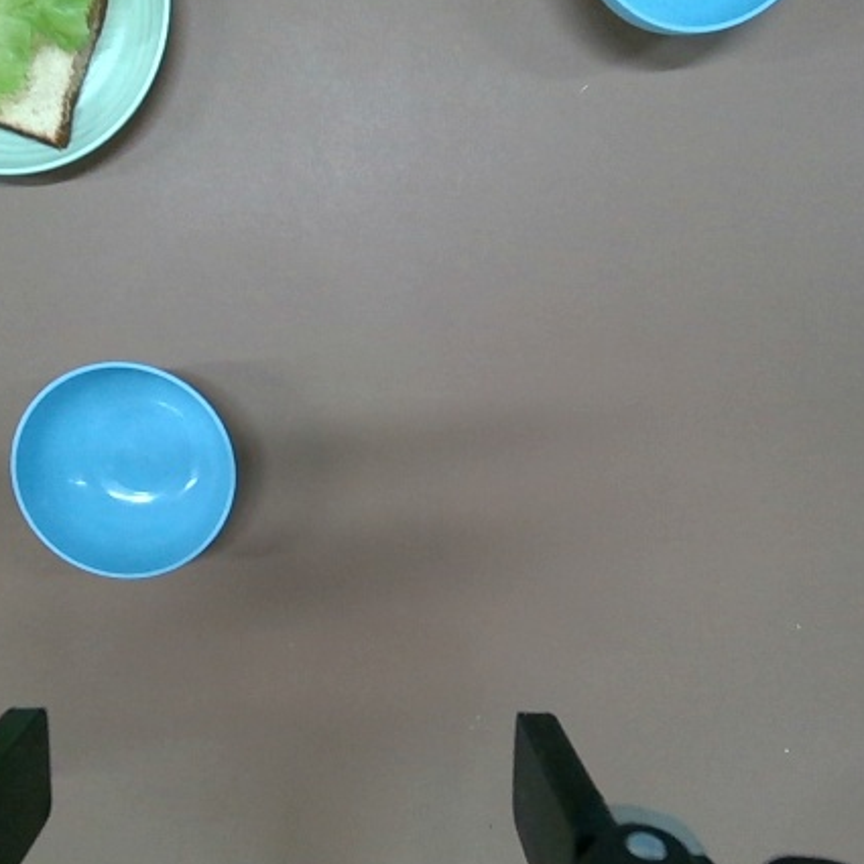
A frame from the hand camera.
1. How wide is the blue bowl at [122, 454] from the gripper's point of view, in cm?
Maybe 13.3 centimetres.
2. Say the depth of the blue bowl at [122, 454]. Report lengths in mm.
505 millimetres.
